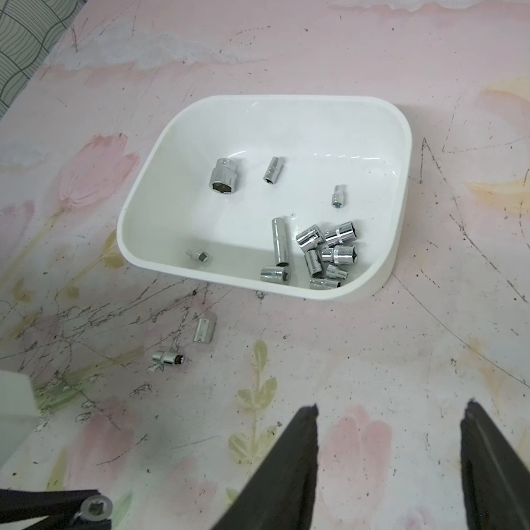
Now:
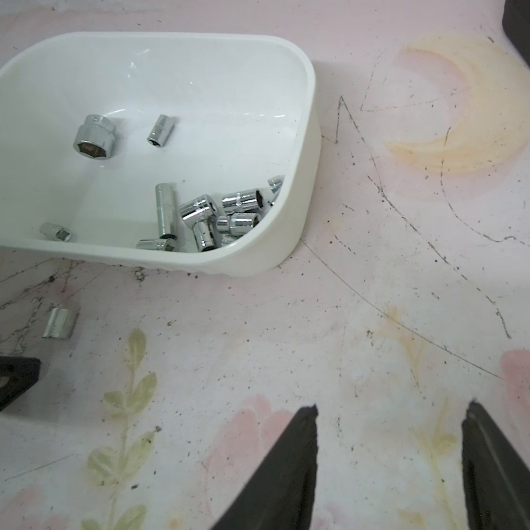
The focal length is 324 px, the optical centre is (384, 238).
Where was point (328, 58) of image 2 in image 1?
[412, 101]
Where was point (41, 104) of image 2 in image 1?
[188, 152]
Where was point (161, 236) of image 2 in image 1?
[278, 263]
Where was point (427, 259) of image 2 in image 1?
[507, 297]
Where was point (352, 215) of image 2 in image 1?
[436, 252]
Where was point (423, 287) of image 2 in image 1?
[503, 322]
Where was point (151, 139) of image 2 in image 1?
[266, 178]
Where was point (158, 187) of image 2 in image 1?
[274, 221]
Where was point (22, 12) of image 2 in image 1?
[161, 66]
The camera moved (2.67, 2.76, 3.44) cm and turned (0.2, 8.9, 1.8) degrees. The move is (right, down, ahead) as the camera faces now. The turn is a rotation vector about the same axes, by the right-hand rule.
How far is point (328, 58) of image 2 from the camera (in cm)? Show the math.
Same point in image 1: (412, 101)
Lens distortion: small, but non-square pixels can throw off triangulation
Estimated depth ≈ 31.9 cm
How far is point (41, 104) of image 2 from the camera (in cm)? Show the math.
Same point in image 1: (188, 152)
Lens distortion: small, but non-square pixels can throw off triangulation
Estimated depth ≈ 26.2 cm
